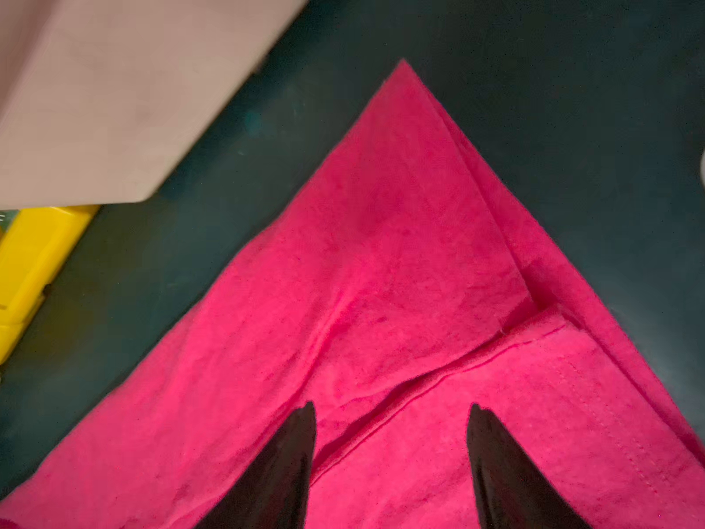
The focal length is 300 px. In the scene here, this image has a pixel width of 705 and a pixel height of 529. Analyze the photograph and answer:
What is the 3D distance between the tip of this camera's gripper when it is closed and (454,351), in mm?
71

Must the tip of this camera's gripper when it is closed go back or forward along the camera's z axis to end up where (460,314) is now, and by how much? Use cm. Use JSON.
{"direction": "forward", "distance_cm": 5.4}

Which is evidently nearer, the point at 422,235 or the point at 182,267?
the point at 422,235

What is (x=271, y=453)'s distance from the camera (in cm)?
8.0

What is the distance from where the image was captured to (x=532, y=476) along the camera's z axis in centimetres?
6.6

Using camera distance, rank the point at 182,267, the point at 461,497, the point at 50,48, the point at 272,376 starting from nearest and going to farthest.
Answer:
the point at 50,48 < the point at 461,497 < the point at 272,376 < the point at 182,267

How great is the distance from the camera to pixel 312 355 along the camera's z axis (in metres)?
0.182

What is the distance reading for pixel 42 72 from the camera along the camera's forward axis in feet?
0.395

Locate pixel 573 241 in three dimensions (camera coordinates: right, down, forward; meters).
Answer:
(0.104, -0.010, 0.130)

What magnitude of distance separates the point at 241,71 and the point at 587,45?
175 mm

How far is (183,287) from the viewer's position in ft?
0.748

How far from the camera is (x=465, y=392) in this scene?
15.2 centimetres

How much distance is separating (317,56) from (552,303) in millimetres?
176

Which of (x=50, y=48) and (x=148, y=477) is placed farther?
(x=148, y=477)

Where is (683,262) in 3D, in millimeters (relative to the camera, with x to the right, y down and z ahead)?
(142, -1, 114)

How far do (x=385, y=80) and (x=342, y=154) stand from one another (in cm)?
4.3

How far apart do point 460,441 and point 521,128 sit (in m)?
0.153

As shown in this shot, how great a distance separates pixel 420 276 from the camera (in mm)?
157

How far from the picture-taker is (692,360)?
11.6 cm

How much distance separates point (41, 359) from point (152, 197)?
0.677 ft

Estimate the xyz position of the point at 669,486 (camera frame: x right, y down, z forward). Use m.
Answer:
(0.141, 0.093, 0.121)

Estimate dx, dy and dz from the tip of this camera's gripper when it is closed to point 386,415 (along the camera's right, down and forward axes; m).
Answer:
(0.011, 0.031, 0.074)

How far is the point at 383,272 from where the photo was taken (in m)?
0.165

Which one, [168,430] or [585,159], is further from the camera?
[168,430]

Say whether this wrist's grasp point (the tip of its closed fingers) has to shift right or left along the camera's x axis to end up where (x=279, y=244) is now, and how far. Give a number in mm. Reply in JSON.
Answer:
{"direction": "left", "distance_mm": 54}

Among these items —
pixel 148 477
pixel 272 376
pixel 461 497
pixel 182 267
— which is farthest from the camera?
pixel 148 477

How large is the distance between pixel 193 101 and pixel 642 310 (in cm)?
24.6
